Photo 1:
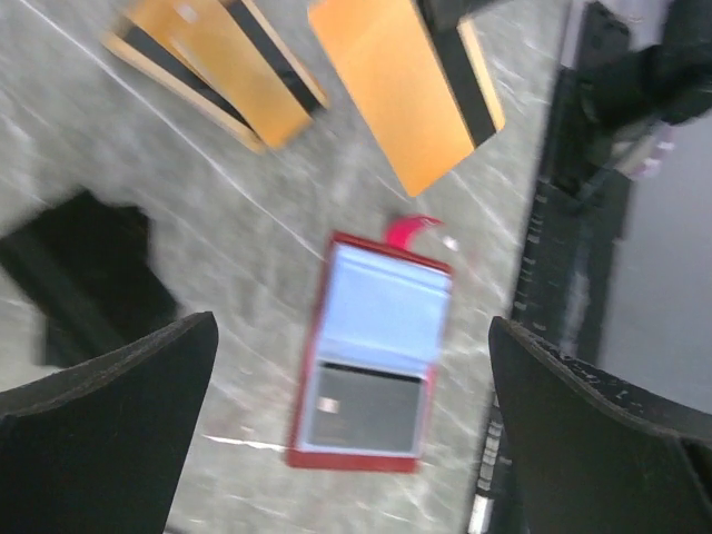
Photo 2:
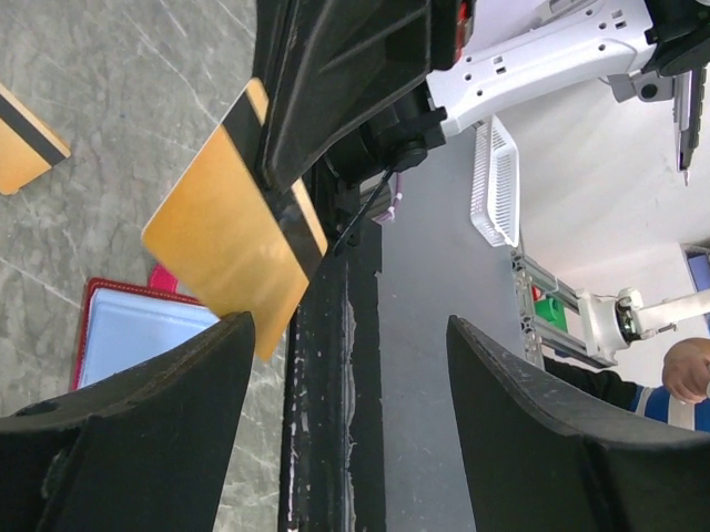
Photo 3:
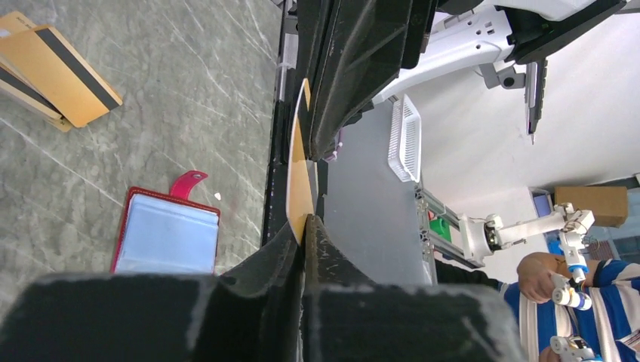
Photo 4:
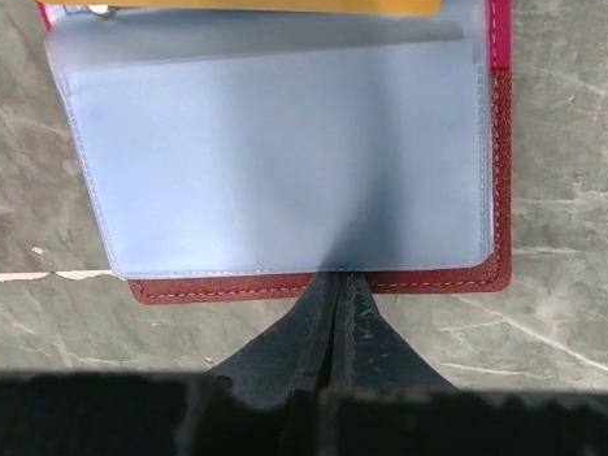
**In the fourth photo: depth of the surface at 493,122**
12.3 cm

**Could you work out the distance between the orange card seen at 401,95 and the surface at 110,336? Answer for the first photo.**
20.1 cm

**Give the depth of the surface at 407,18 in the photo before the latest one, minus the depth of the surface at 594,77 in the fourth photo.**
3.3 cm

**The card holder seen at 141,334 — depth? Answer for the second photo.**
33.7 cm

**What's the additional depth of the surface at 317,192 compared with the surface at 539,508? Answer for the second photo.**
44.1 cm

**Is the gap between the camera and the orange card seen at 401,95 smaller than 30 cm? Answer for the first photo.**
yes

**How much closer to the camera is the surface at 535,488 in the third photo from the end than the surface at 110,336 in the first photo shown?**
19.3 cm

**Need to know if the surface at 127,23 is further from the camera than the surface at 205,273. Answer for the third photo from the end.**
yes

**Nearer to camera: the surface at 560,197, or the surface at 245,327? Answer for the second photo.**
the surface at 245,327

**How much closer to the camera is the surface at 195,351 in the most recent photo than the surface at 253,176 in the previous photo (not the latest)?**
28.0 cm

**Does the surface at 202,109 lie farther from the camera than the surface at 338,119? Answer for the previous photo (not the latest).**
yes

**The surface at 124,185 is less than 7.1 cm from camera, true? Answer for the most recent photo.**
no

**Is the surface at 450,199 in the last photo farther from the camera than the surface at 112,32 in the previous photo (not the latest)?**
no

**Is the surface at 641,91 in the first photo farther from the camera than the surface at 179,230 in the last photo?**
yes

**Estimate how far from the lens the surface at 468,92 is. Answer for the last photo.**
11.3 cm

